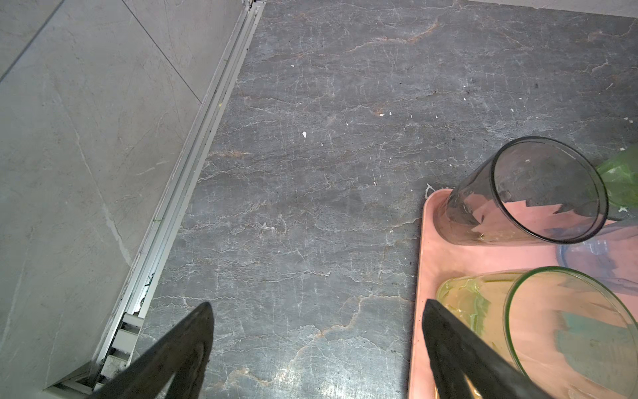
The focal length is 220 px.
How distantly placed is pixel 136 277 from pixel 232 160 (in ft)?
0.74

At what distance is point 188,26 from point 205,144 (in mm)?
197

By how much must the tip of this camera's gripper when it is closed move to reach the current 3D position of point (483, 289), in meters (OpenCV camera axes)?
(0.142, 0.029, 0.096)

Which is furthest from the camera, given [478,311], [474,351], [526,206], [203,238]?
[203,238]

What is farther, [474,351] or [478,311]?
[478,311]

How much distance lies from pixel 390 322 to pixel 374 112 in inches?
11.30

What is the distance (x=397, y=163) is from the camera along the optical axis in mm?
339

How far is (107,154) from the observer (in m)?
0.30

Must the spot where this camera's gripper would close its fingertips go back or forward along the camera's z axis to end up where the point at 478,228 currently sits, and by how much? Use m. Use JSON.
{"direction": "forward", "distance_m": 0.120}

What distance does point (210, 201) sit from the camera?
33.9cm

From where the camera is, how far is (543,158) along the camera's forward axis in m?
0.20

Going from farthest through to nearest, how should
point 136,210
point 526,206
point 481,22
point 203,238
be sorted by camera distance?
point 481,22 → point 136,210 → point 203,238 → point 526,206

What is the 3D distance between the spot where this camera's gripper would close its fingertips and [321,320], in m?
0.21

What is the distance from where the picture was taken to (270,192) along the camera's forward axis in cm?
33.7

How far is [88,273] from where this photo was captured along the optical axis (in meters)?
0.30

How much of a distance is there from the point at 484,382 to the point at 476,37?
20.31 inches

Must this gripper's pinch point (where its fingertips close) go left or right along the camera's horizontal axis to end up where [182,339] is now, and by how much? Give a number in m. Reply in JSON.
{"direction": "left", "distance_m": 0.044}

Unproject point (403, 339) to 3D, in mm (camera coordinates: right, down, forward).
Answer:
(102, 170, 271)

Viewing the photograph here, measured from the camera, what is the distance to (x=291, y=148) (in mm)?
357

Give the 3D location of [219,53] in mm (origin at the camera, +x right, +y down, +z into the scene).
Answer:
(-211, -269, 471)

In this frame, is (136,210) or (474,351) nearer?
(474,351)

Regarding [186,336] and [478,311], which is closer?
[186,336]

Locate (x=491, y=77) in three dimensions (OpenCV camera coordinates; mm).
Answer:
(290, -176, 375)

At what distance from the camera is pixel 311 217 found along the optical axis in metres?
0.32

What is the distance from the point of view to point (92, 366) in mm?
318

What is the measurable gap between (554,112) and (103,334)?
29.62 inches

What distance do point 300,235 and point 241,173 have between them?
0.432 ft
